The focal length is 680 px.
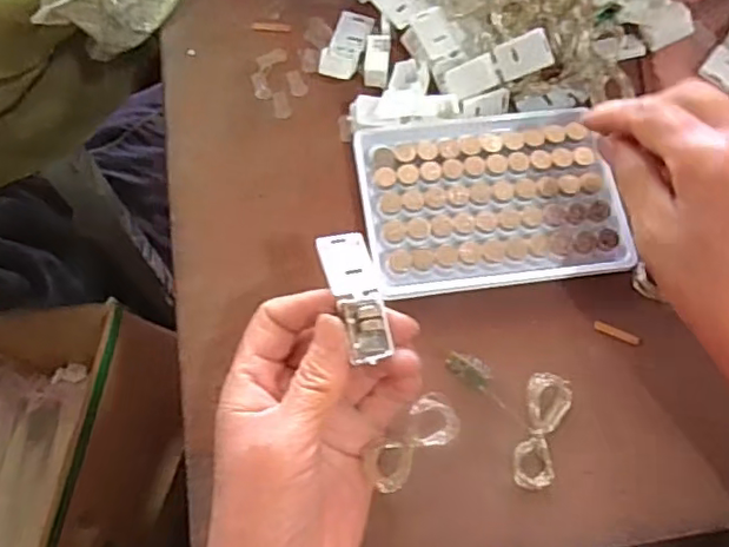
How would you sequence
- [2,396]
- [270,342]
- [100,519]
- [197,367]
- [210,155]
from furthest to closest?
[2,396], [100,519], [210,155], [197,367], [270,342]

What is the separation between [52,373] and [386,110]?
0.569 metres

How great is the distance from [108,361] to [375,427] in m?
0.335

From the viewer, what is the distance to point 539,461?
30.5 centimetres

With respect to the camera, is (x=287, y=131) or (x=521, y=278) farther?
(x=287, y=131)

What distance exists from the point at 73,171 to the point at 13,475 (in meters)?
0.393

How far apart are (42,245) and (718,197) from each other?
0.719 m

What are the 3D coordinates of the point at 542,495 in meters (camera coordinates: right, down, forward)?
(0.079, 0.098, 0.302)

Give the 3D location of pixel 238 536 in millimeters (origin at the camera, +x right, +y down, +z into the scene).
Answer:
(-46, 97, 251)

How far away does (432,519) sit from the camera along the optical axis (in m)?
0.301

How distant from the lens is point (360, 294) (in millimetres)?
271

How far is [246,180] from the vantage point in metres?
0.363

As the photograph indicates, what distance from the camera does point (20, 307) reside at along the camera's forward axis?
0.754 meters

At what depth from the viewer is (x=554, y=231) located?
0.342 metres

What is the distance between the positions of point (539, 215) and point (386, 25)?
13.9cm

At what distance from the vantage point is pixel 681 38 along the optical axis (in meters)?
0.384

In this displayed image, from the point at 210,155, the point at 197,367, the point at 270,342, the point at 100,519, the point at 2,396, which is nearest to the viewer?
the point at 270,342

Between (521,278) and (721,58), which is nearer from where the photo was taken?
(521,278)

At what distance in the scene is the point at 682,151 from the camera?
26.7 centimetres

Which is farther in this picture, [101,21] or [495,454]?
[101,21]

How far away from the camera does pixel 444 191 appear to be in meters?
0.345

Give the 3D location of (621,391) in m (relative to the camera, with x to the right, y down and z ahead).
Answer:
(0.121, 0.056, 0.322)

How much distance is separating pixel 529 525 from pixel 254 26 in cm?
30.9
